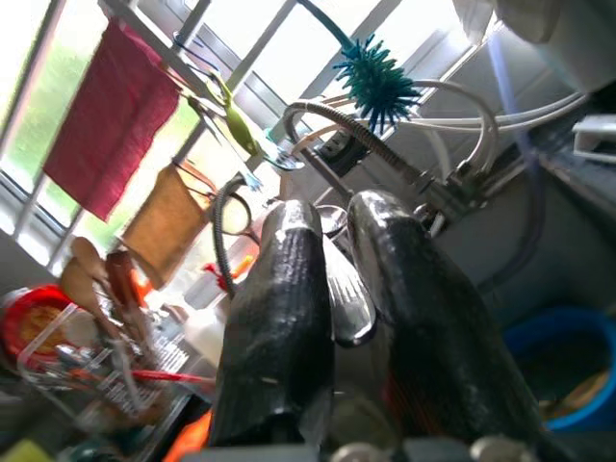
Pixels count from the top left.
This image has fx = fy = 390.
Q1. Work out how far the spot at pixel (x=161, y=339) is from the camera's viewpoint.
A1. around 79 centimeters

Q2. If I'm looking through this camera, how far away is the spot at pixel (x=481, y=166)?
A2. around 35 centimeters

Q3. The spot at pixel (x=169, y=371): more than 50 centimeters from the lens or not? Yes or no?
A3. yes

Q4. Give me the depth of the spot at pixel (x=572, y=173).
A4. around 33 centimeters

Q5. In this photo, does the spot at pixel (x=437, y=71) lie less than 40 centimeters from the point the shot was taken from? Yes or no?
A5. no

